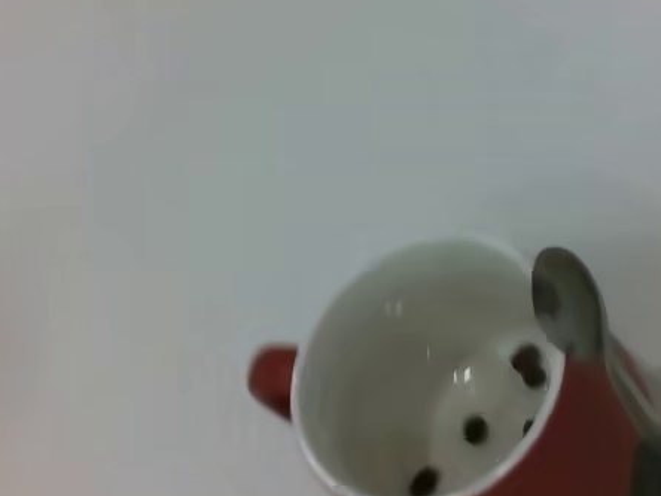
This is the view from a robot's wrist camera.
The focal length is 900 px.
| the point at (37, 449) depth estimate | 407 mm |
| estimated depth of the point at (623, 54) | 351 mm |
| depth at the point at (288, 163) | 417 mm |
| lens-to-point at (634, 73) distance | 344 mm |
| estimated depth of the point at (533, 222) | 334 mm |
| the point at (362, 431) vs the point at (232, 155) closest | the point at (362, 431) |
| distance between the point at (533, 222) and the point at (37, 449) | 237 mm |
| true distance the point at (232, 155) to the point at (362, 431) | 208 mm |
